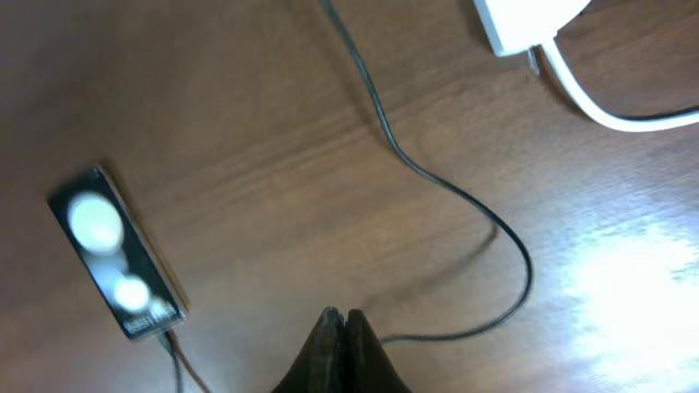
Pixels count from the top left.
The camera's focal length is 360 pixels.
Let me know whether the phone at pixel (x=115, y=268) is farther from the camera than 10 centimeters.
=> Yes
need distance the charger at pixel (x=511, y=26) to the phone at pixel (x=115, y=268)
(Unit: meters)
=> Around 0.395 meters
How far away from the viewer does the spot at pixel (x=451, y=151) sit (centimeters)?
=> Around 28.2 centimeters
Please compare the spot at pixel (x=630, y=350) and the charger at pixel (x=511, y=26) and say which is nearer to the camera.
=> The charger at pixel (x=511, y=26)
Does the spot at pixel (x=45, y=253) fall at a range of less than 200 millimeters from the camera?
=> No
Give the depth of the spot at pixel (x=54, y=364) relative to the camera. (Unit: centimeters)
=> Around 37.3 centimeters
